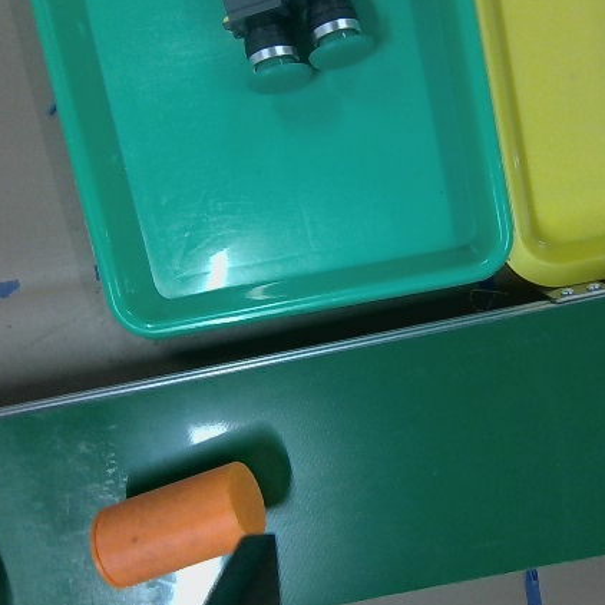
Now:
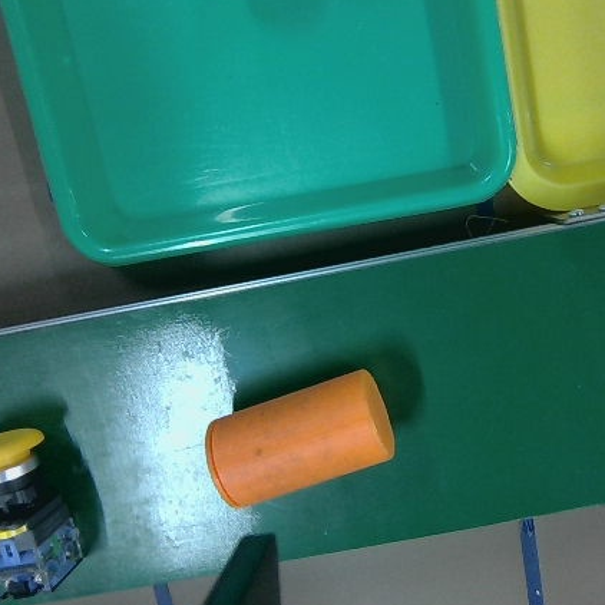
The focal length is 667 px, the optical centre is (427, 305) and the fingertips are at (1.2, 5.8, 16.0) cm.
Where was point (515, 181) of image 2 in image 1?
[513, 261]
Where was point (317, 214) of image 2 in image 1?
[335, 292]
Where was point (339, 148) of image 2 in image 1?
[354, 232]
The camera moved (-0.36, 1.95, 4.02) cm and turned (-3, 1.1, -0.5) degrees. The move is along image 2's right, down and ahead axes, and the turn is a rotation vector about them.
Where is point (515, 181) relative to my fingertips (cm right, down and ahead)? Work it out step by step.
Match in image 1: (513, 261)
Lens distortion: small
Without the rotation = (513, 261) rotated by (3, -1.1, 0.5) degrees = (501, 227)
Parallax in y = 227 - 181 = 46 px
Pixels from centre = 227 - 305 = -78 px
Depth = (focal length × move down - pixels from centre × move ahead) / parallax = (667 × 1.95 - (-78) × 4.02) / 46 = (1300.65 - (-313.56)) / 46 = 1614.21 / 46 = 35.1 cm
Right of the camera = (x - centre x) × depth / focal length = (515 - 427) × 35.1 / 667 = 4.6 cm
Down from the camera = (y - centre y) × depth / focal length = (181 - 305) × 35.1 / 667 = -6.5 cm
From the fingertips = (right, down, depth) - fingertips = (4.6, -6.5, 35.1) - (1.2, 5.8, 16.0) = (3.4, -12.3, 19.1) cm
Would closing now pinch that exact spot? no
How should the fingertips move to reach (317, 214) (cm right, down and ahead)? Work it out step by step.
Match in image 1: (335, 292)
Lens distortion: small
Without the rotation = (335, 292) rotated by (3, -1.1, 0.5) degrees = (322, 256)
Parallax in y = 256 - 214 = 42 px
Pixels from centre = 256 - 305 = -49 px
Depth = (focal length × move down - pixels from centre × move ahead) / parallax = (667 × 1.95 - (-49) × 4.02) / 42 = (1300.65 - (-196.98)) / 42 = 1497.63 / 42 = 35.7 cm
Right of the camera = (x - centre x) × depth / focal length = (317 - 427) × 35.7 / 667 = -5.9 cm
Down from the camera = (y - centre y) × depth / focal length = (214 - 305) × 35.7 / 667 = -4.9 cm
From the fingertips = (right, down, depth) - fingertips = (-5.9, -4.9, 35.7) - (1.2, 5.8, 16.0) = (-7.1, -10.7, 19.7) cm
Would closing now pinch that exact spot? no
